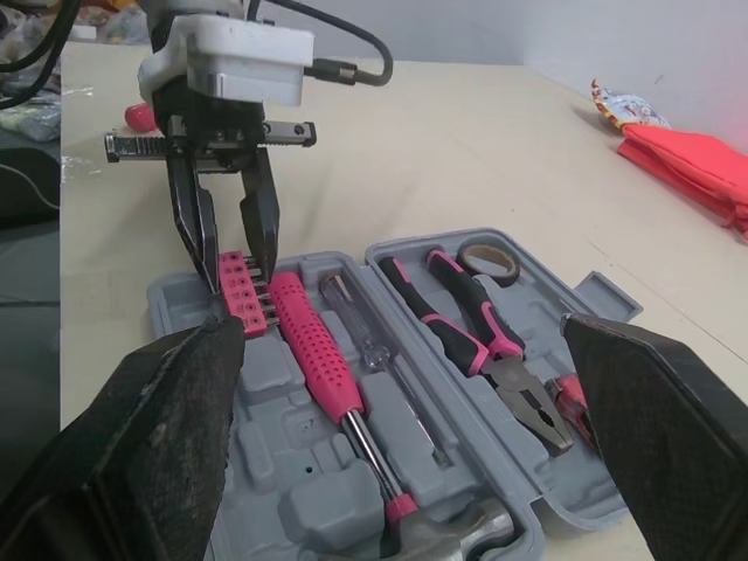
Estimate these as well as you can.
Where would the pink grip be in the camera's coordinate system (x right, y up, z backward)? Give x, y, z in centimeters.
(-2.2, -4.8, -21.3)

